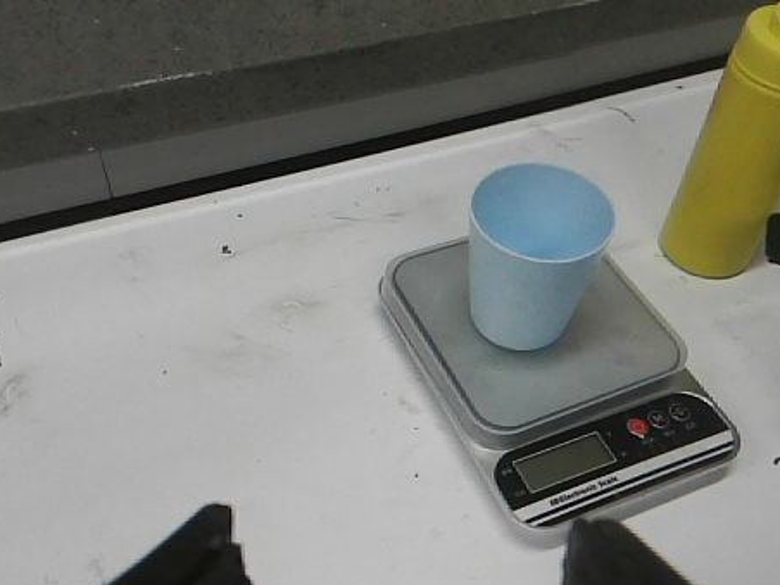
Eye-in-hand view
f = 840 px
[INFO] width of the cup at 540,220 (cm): 6.5
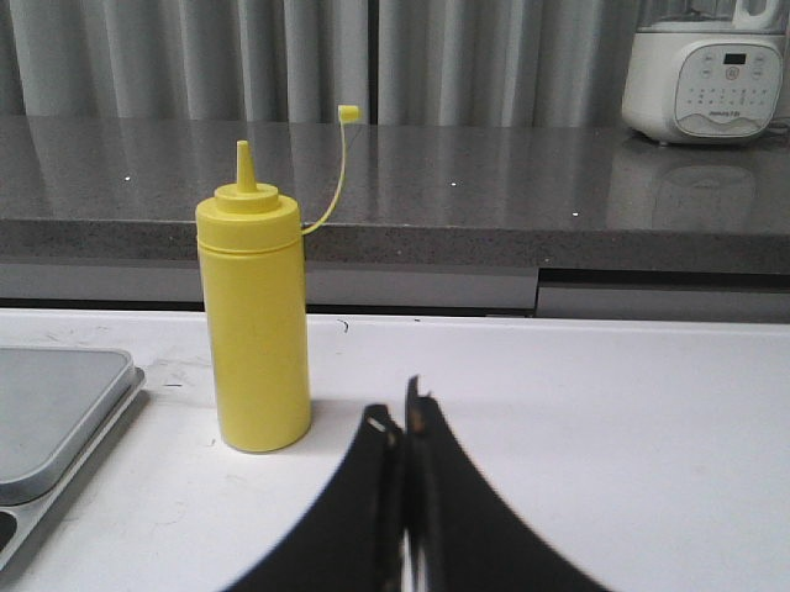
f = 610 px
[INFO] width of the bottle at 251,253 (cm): 6.0
